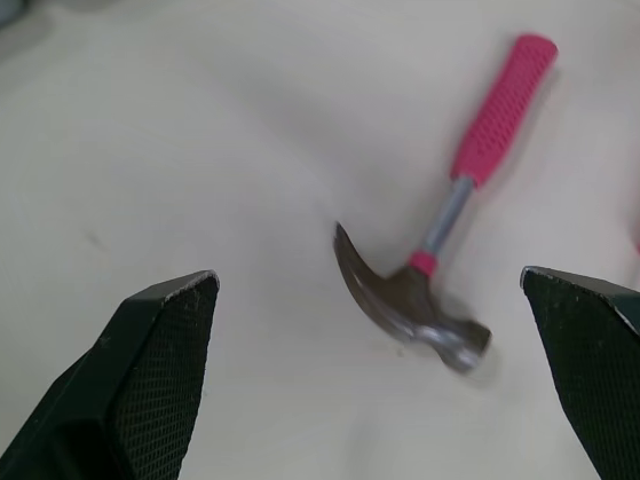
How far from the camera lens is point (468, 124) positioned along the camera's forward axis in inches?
9.01

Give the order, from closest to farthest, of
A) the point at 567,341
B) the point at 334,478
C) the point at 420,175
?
1. the point at 567,341
2. the point at 334,478
3. the point at 420,175

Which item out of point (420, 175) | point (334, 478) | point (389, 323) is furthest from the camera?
point (420, 175)

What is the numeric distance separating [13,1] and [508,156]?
26.1 cm

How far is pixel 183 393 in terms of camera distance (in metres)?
0.08

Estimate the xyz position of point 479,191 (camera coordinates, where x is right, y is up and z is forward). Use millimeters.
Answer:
(76, 23, 213)

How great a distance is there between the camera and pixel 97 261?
0.636 feet

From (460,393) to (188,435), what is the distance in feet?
0.41

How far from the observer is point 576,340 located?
0.08 m

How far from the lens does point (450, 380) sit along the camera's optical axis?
17.5 centimetres

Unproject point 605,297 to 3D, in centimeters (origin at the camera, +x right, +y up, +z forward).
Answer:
(4.7, -0.9, 7.2)

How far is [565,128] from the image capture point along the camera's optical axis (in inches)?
9.05

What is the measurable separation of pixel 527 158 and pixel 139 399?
21.4 centimetres

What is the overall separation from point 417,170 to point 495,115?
0.05 m

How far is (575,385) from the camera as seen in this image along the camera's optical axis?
7.9 centimetres

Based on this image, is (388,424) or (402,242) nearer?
(388,424)

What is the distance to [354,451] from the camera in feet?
0.53

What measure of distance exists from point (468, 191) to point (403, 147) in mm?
40

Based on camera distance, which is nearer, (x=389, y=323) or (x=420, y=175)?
(x=389, y=323)

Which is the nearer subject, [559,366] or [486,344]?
[559,366]

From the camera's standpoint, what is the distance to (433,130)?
0.746ft

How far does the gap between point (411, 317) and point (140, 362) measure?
5.38 inches

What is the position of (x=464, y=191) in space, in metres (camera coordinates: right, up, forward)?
(0.067, 0.022, 0.206)
